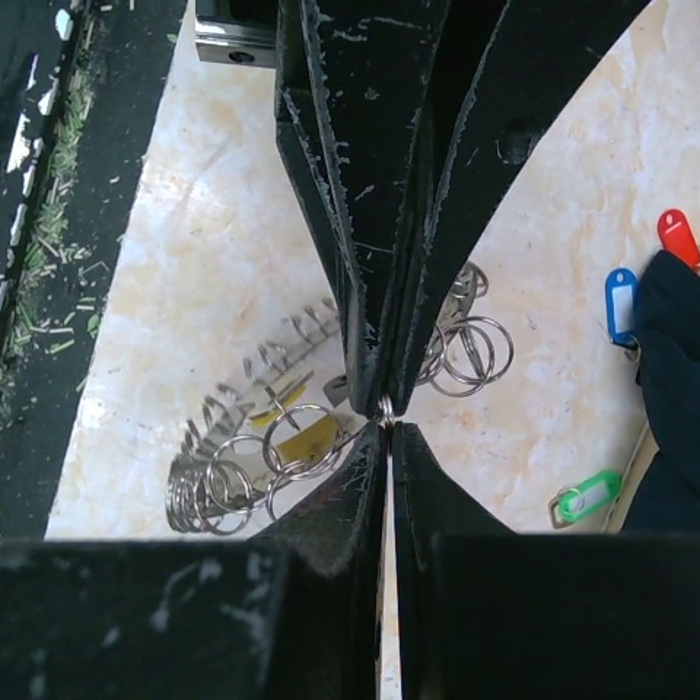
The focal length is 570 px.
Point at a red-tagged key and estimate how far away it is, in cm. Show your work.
Pixel: (674, 229)
Endpoints: (665, 213), (693, 269)
Span in the image = √((693 - 665)² + (269 - 213)²) = 63 px
Real span ≈ 4.2 cm
Depth = focal length × real span / span in the image = 570 × 4.2 / 63 = 38.0 cm
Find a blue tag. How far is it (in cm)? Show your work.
Pixel: (621, 280)
Endpoints: (621, 269), (621, 344)
Span in the image = 344 - 269 = 75 px
Real span ≈ 4.9 cm
Depth = focal length × real span / span in the image = 570 × 4.9 / 75 = 37.2 cm
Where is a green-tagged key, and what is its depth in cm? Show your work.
Pixel: (573, 503)
Endpoints: (551, 514), (620, 482)
Span in the image = √((620 - 551)² + (514 - 482)²) = 76 px
Real span ≈ 5.4 cm
Depth = focal length × real span / span in the image = 570 × 5.4 / 76 = 40.5 cm
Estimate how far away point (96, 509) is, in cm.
29.4
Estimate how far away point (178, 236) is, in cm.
28.3
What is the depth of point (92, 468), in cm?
29.1
